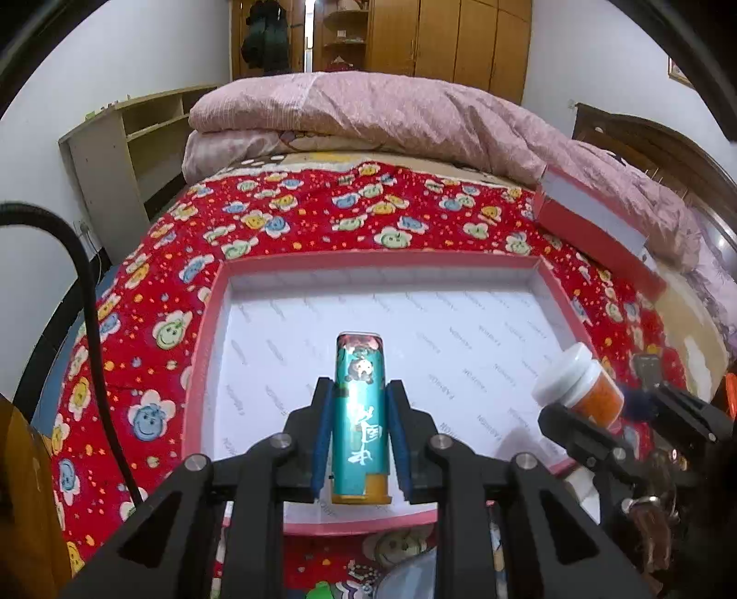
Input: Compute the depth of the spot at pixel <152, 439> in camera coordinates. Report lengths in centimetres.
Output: The spot at pixel <152, 439> sits about 14 centimeters away.
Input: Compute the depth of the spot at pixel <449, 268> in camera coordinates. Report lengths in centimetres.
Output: That's 22 centimeters.
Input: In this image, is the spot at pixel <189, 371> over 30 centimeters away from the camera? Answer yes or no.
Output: no
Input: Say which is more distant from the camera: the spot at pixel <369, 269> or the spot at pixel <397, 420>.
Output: The spot at pixel <369, 269> lies farther out.
